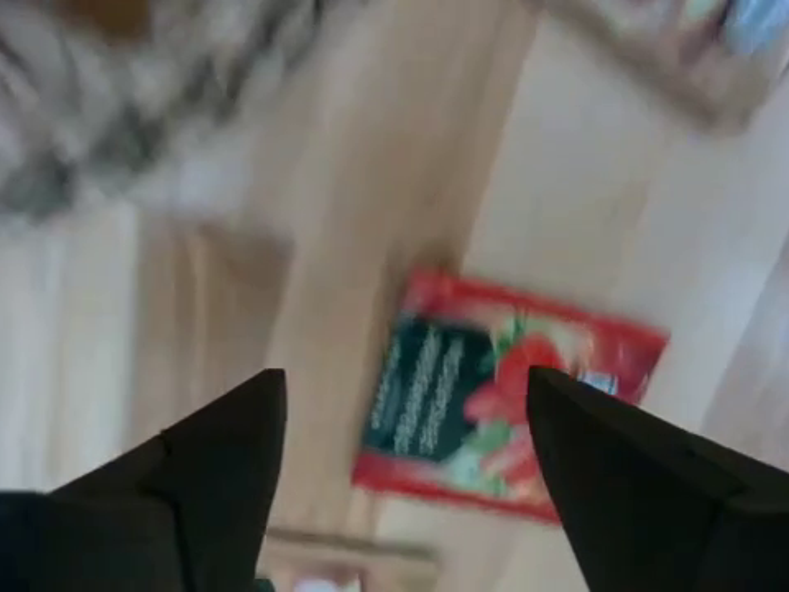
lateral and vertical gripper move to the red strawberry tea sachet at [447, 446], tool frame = 1.4 centimetres right and 3.5 centimetres down.
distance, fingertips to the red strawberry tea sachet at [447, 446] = 5.0 centimetres.
